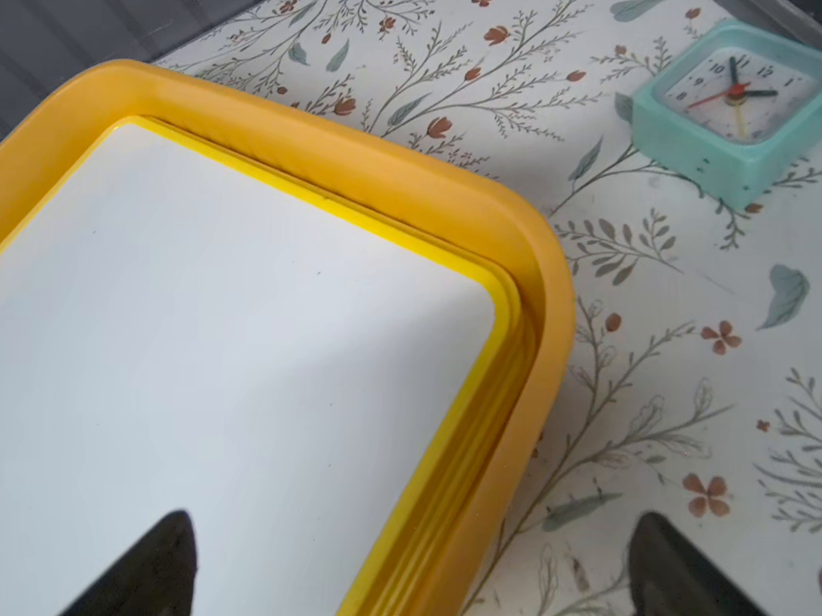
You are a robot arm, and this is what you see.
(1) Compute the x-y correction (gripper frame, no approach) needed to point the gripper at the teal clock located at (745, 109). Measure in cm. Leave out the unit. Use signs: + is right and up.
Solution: [13.5, 4.3]
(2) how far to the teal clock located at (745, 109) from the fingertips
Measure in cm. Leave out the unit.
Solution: 20.9
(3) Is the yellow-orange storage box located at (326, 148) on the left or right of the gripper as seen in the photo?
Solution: left
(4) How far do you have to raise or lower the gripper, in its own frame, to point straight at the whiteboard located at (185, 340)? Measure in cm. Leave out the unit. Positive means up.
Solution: -3.5
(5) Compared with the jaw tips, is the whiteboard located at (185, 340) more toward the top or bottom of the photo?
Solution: top
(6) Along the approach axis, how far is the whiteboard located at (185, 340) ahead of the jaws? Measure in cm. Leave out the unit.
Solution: 10.8
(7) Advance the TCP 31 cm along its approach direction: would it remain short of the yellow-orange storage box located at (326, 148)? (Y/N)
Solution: N
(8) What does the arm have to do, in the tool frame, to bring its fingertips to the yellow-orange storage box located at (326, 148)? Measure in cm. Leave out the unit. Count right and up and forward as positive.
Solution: [-4.1, 2.8, 14.8]
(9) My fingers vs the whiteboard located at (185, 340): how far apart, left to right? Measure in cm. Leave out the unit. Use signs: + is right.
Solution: -9.7
